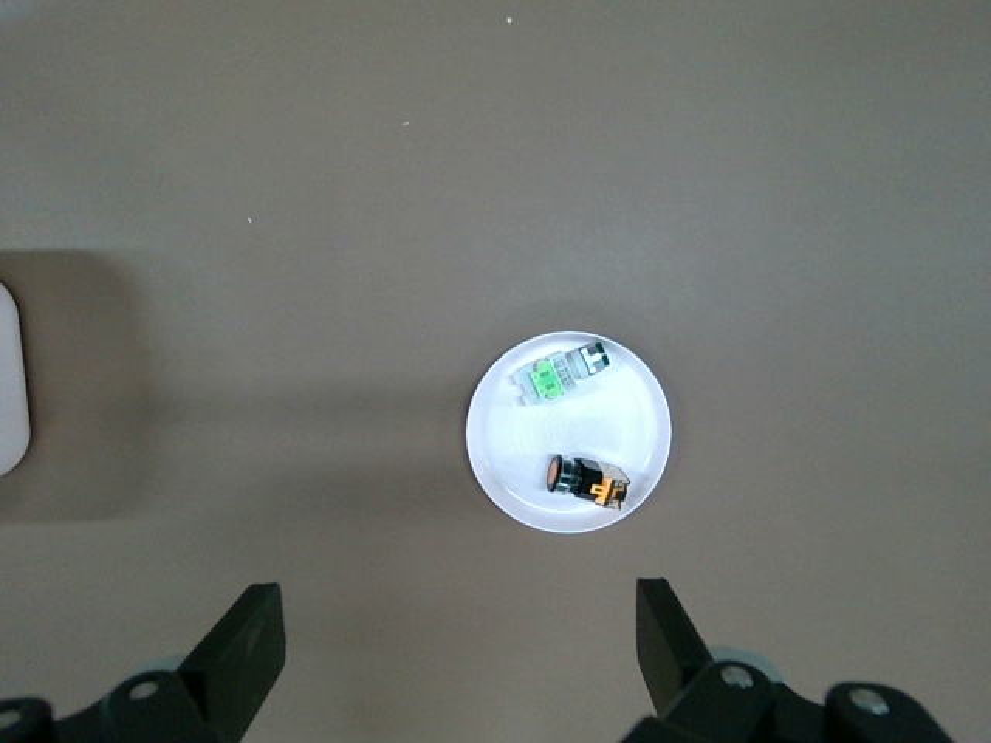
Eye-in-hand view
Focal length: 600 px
**Compared with the jaws, is the small white plate seen at (613, 421) on the left or the right? Return JSON.**
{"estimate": "right"}

**In gripper-forward terms, how far away is the small white plate seen at (613, 421) from the tips? Measure in millimeters. Return JSON.**
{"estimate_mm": 387}

